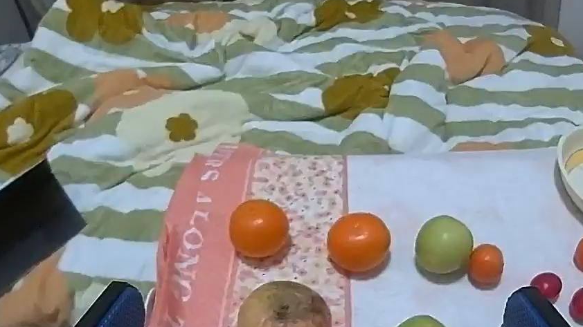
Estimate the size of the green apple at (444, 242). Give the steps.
Actual size: about 5.3 cm
Edge pixels: (430, 272), (456, 219)
Size in the image = sqrt((456 - 430)^2 + (272 - 219)^2) = 59 px
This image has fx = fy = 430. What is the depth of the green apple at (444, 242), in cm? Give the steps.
Depth = focal length * actual size / size in the image = 430 * 5.3 / 59 = 38.6 cm
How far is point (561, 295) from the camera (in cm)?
36.0
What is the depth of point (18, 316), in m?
0.565
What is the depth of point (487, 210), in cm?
44.8
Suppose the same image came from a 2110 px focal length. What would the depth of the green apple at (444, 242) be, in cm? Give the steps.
Depth = focal length * actual size / size in the image = 2110 * 5.3 / 59 = 189.5 cm
